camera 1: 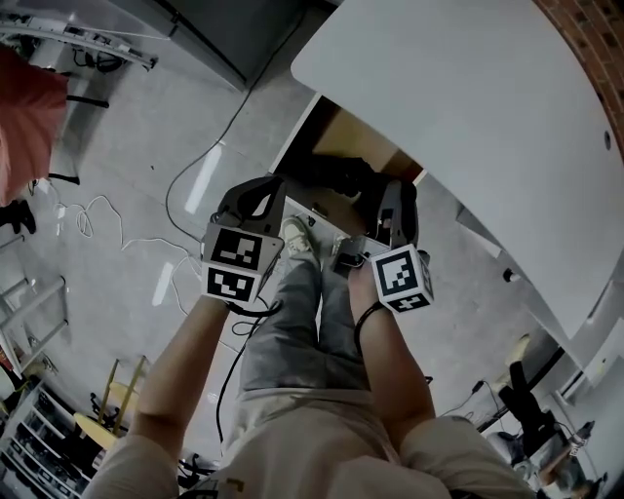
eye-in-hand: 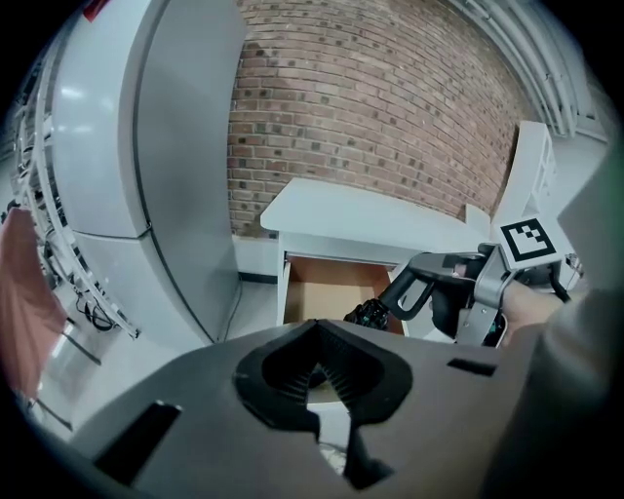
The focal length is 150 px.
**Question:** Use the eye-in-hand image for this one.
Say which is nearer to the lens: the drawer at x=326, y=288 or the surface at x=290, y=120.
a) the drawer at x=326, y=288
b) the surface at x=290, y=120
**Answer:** a) the drawer at x=326, y=288

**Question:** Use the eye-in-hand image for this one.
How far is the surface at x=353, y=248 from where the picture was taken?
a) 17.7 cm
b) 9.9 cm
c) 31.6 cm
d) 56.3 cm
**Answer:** c) 31.6 cm

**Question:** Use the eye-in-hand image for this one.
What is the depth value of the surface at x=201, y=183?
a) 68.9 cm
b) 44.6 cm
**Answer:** b) 44.6 cm

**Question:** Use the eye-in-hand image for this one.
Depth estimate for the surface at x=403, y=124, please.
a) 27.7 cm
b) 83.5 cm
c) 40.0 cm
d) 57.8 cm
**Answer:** d) 57.8 cm

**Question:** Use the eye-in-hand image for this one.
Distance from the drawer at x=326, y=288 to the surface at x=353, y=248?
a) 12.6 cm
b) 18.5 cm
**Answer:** b) 18.5 cm

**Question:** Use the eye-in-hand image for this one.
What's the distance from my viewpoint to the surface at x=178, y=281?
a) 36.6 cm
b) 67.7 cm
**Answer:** a) 36.6 cm

